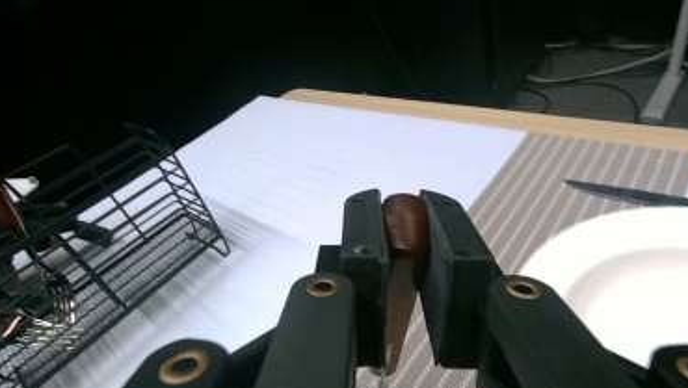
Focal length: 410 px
### Report the point-to-point distance between the handle at x=404, y=225 and the spot at pixel x=484, y=336. (Unit: mm) Answer in JSON.
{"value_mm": 32}

### Which is nearest the camera out of the spot at pixel x=493, y=240 and the handle at x=404, y=225? Answer in JSON.
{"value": "handle at x=404, y=225"}

### From the camera's point of view, which is nearer: the spot at pixel x=413, y=138 or the spot at pixel x=514, y=30? Answer in JSON.
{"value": "spot at pixel x=413, y=138"}

### Find the depth of the spot at pixel x=266, y=147. (Unit: mm) Answer in JSON.
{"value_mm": 587}

### Could you check which is nearer to the camera, the spot at pixel x=527, y=97 or the spot at pixel x=484, y=336? Answer in JSON.
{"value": "spot at pixel x=484, y=336"}

### Checking: how far is the spot at pixel x=266, y=147 from the spot at pixel x=493, y=240? (Unit: mm) Answer in JSON.
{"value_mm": 360}

### Distance of the spot at pixel x=110, y=145 from the lens? (Unit: mm) Answer in JSON.
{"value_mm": 1030}

